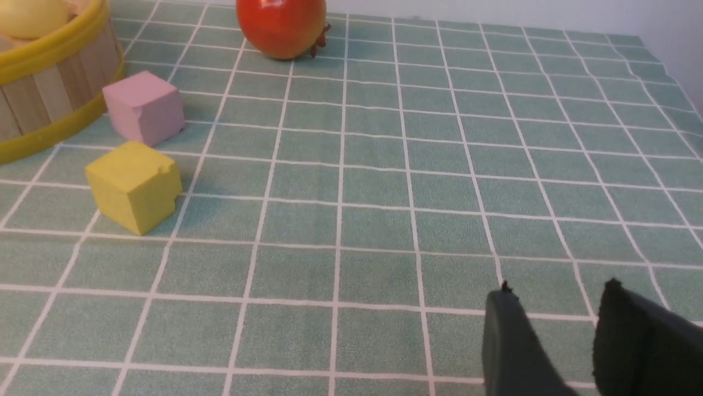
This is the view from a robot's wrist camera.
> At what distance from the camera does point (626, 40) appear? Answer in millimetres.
about 556 millimetres
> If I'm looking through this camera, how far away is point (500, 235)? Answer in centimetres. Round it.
about 32 centimetres
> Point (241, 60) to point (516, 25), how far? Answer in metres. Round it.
about 0.31 metres
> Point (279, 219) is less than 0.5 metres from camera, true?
yes
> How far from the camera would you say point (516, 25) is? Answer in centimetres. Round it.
about 56 centimetres
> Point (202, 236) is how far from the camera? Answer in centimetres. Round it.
about 29 centimetres
